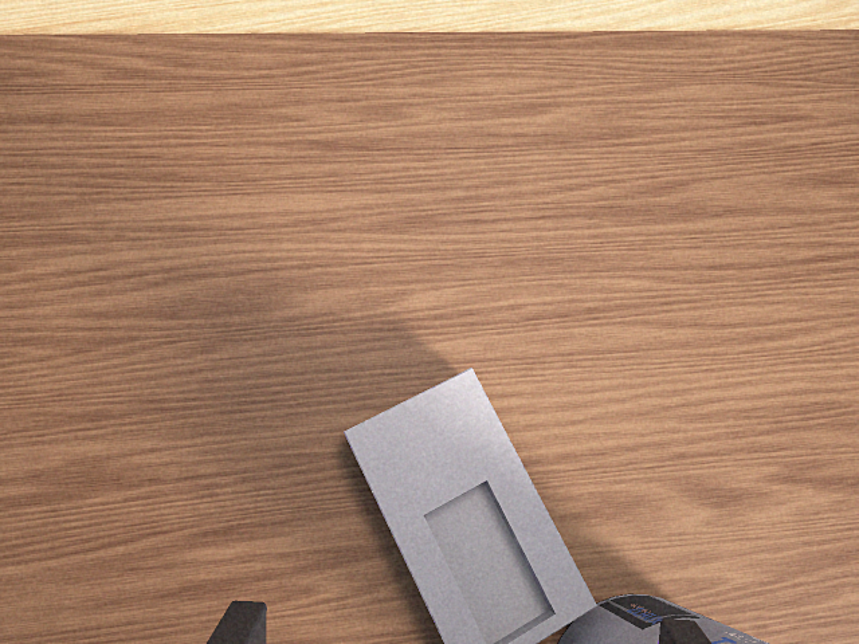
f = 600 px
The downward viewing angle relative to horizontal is 75 deg.
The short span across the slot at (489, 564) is 2.6 cm.
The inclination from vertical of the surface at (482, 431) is 90 deg.
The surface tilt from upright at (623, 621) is 0 deg.
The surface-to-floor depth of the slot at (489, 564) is 0.7 cm.
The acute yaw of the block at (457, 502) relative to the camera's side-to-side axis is 63 deg.
